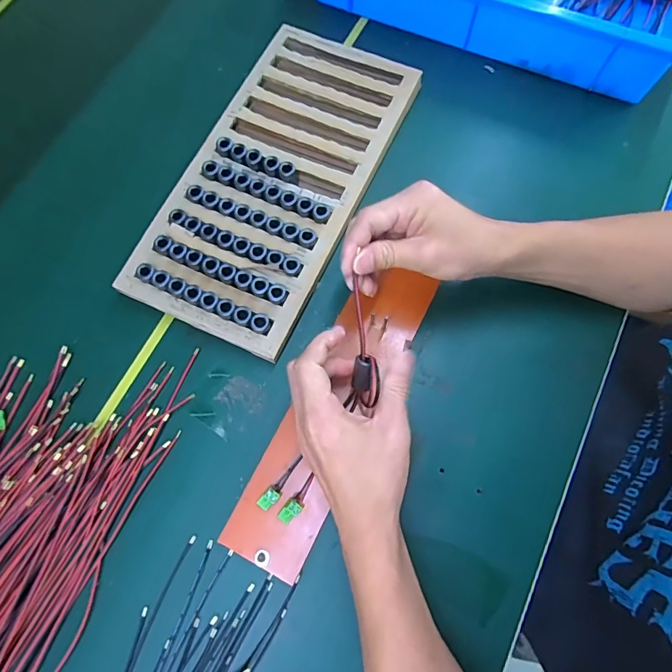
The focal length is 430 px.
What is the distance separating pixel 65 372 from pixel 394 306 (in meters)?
0.32

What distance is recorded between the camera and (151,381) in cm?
40.8

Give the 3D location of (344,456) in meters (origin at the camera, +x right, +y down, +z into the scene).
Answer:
(0.006, 0.084, 0.303)

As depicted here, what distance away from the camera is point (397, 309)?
0.42 metres

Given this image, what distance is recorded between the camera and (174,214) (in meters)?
0.42

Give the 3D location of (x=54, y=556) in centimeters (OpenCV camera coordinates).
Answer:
(-23.4, 18.3, 36.0)

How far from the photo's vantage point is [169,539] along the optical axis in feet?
1.21

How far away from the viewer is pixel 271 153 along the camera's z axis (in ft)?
1.47

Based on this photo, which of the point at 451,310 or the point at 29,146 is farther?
the point at 29,146

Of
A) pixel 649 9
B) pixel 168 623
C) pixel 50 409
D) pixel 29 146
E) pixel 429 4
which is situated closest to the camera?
pixel 168 623

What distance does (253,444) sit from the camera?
393mm

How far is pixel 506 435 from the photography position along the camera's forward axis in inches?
15.59

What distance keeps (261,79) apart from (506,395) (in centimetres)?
41.8

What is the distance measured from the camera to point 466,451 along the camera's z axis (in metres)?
0.39

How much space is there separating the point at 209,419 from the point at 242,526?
0.322ft

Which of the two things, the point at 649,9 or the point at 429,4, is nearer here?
the point at 429,4

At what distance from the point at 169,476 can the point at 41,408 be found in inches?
5.42

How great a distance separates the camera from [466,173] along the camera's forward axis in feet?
1.73

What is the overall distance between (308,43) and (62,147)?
29.9 cm

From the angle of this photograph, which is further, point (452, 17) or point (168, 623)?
point (452, 17)

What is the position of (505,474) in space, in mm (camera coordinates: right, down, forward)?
(150, 123, 383)

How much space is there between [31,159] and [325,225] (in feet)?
1.86

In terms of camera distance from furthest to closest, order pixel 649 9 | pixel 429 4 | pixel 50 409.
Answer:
pixel 649 9 → pixel 429 4 → pixel 50 409
